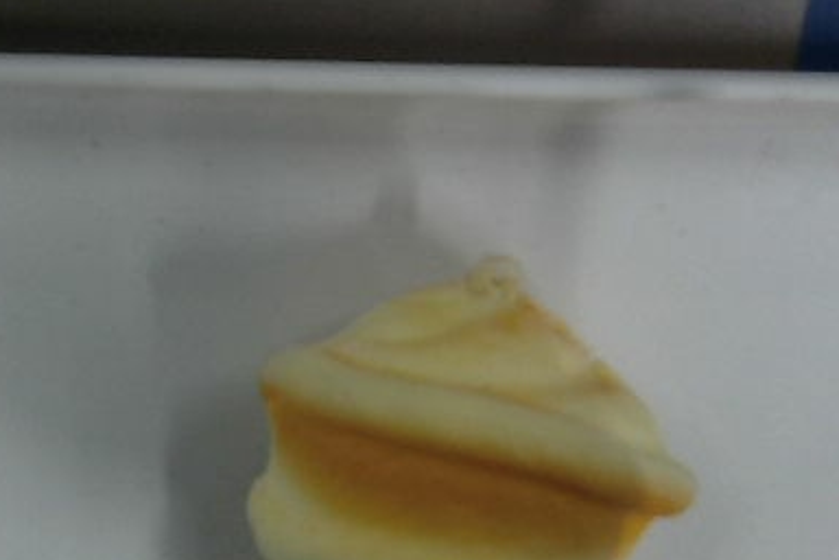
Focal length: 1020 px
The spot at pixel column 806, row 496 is 0 mm above the table.
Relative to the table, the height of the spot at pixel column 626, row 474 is 38 mm.
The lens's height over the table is 136 mm.
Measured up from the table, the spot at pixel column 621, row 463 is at 38 mm.
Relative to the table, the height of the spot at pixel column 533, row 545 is 41 mm.
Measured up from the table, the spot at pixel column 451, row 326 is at 26 mm.
